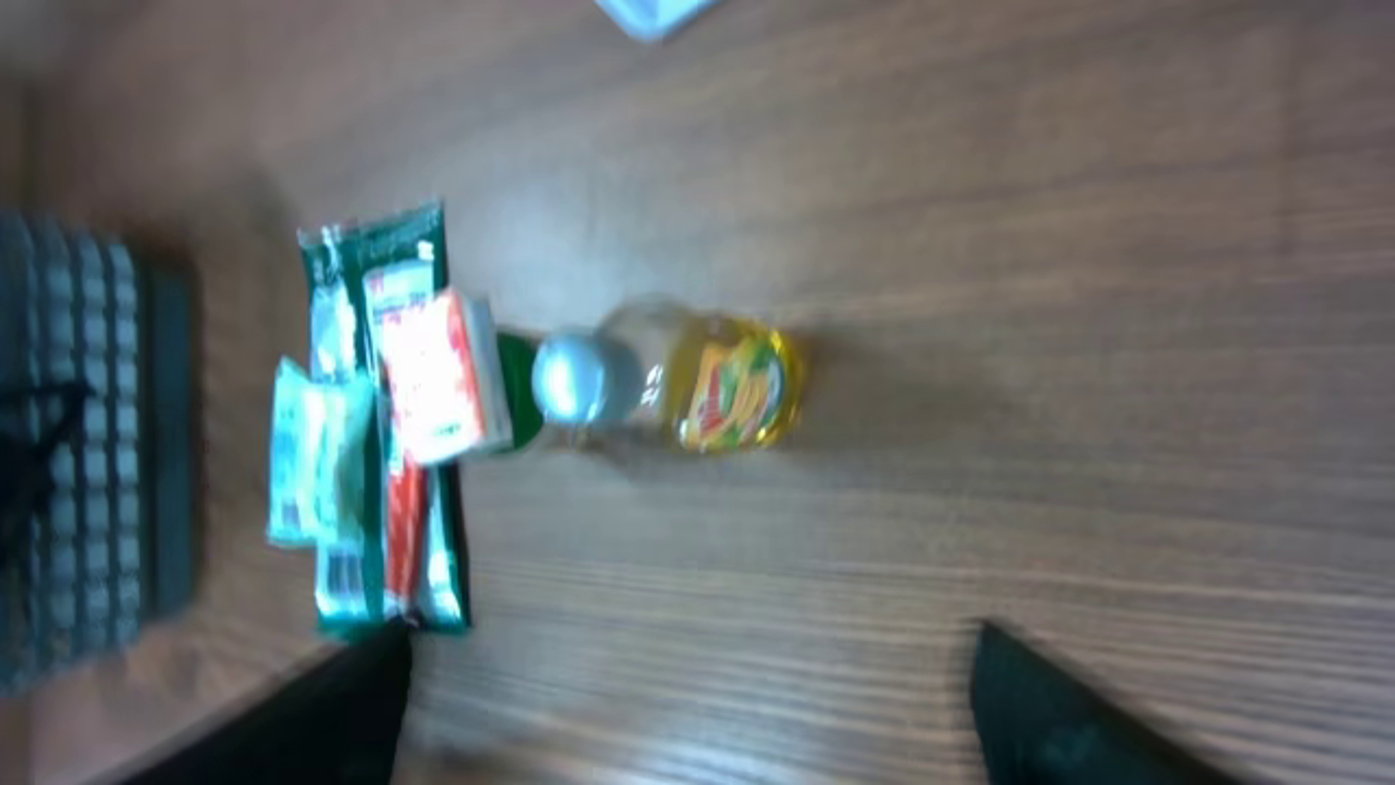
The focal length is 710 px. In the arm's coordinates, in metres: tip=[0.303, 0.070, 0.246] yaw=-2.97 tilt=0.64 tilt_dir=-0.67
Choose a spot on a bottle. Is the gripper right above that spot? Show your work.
Bottle: pixel (676, 378)
Spot straight below the gripper: (941, 485)
Offset right in the image ≈ -0.077 m
Offset up in the image ≈ 0.045 m
Image right, in the arm's axes = (cos(yaw), sin(yaw)) = (cos(-2.97), sin(-2.97)) = (-0.985, -0.171)
Image up, in the arm's axes = (-sin(yaw), cos(yaw)) = (0.171, -0.985)
Move = offset right × image right + offset up × image up = -0.077 × (-0.985, -0.171) + 0.045 × (0.171, -0.985) = (0.084, -0.031) m
New position = tip + move = (0.303, 0.070) + (0.084, -0.031) = (0.387, 0.039) m
Distance to move = √(0.084² + (-0.031)²) = 0.090 m
Lined up (within 0.02 m)? 0.090 ≥ 0.02, so no
